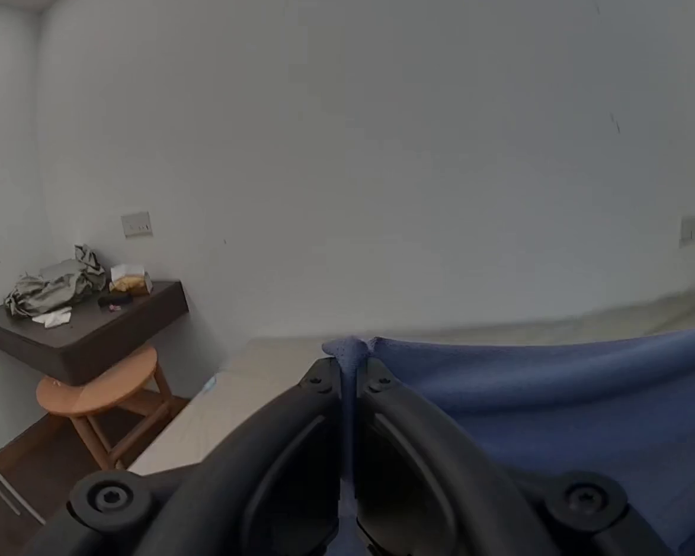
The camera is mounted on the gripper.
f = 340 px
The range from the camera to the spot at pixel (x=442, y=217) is 0.973 metres.
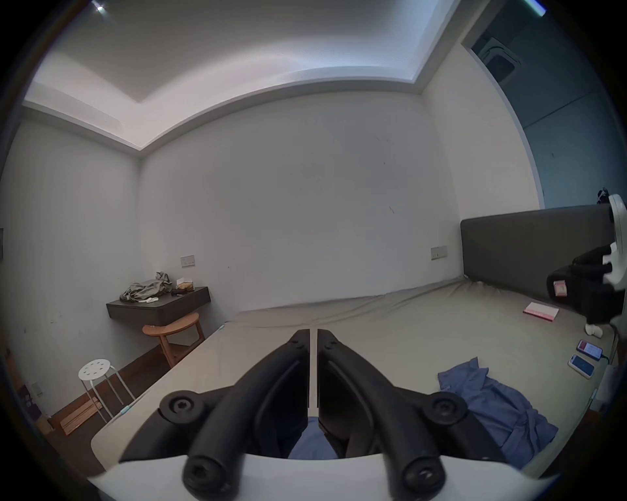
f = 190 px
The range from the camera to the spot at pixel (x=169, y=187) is 1.424 metres.
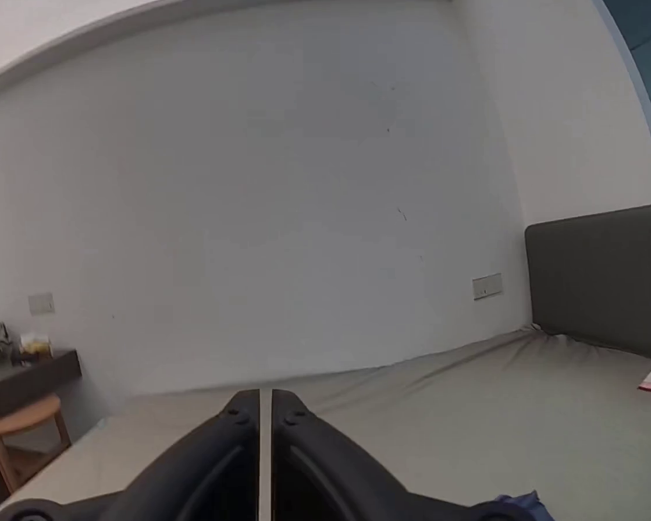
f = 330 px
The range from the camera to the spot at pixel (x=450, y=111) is 1.497 metres.
